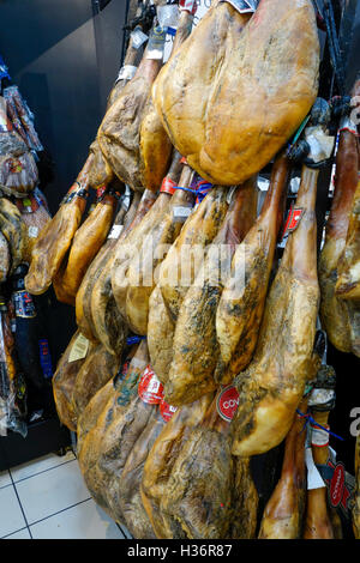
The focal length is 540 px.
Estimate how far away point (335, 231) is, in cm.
112.0
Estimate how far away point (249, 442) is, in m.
1.10
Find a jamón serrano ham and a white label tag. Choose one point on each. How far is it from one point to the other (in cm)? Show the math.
Jamón serrano ham: pixel (282, 338), depth: about 105.9 cm
White label tag: pixel (312, 472), depth: about 119.8 cm
Gap in the image plane: about 32.8 cm
Depth gap = 119.8 - 105.9 = 13.9 cm
Total distance = sqrt(gap in the image plane^2 + depth gap^2) = sqrt(32.8^2 + 13.9^2) = 35.6 cm
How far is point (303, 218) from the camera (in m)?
1.11
